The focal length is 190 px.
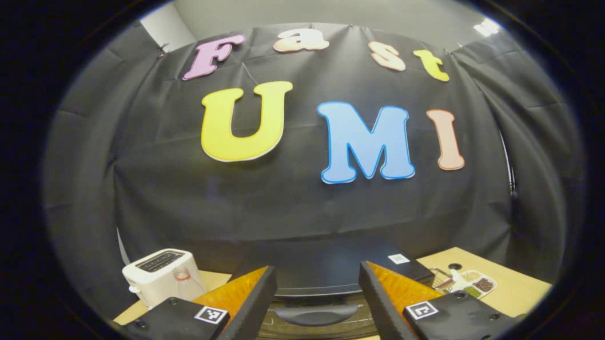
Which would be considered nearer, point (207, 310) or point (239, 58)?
point (207, 310)

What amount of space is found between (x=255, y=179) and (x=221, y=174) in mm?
120

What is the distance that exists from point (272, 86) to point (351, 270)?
686 millimetres

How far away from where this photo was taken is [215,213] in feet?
1.798

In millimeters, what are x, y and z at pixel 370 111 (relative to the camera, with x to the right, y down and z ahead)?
(251, -254, 622)

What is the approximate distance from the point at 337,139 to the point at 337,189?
19.0 centimetres

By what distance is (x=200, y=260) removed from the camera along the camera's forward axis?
52.6 centimetres

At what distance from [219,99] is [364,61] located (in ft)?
2.116

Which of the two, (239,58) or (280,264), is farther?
(239,58)

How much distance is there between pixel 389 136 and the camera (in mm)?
605

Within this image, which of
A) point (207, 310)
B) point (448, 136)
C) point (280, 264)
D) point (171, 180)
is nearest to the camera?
point (207, 310)

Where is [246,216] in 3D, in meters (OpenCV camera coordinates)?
(-0.183, 0.167, 0.556)

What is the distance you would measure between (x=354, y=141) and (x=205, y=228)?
0.619 m

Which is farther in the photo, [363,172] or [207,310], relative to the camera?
[363,172]

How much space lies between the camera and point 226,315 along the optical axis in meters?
0.058

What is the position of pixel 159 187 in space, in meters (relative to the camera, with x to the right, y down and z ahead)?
(-0.541, 0.059, 0.534)

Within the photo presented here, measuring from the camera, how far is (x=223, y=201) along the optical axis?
55.5cm

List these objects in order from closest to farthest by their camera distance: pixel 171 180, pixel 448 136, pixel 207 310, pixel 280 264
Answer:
1. pixel 207 310
2. pixel 280 264
3. pixel 171 180
4. pixel 448 136

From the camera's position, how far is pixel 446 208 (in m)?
0.572

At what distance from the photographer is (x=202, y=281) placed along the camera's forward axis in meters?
0.398

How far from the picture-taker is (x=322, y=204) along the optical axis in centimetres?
57.1

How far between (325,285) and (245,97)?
27.03 inches

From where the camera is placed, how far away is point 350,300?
0.191 m
